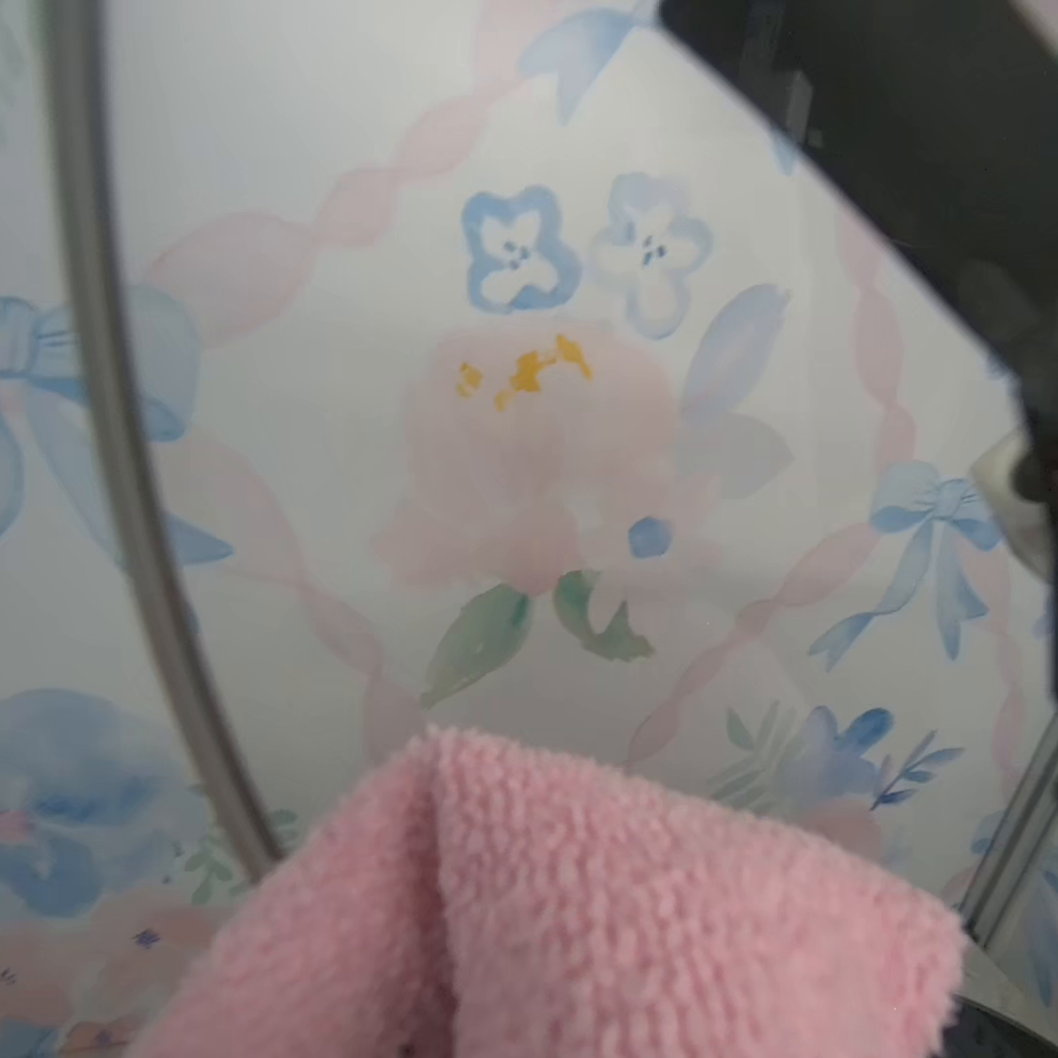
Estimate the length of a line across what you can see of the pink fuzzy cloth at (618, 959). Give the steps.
Actual size ≈ 7.7 cm
Edges: (201, 959), (960, 959)
Size in the image = 960 − 201 = 759 px
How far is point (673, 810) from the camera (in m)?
0.07
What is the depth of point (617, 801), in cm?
6.7
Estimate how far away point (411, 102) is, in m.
0.30
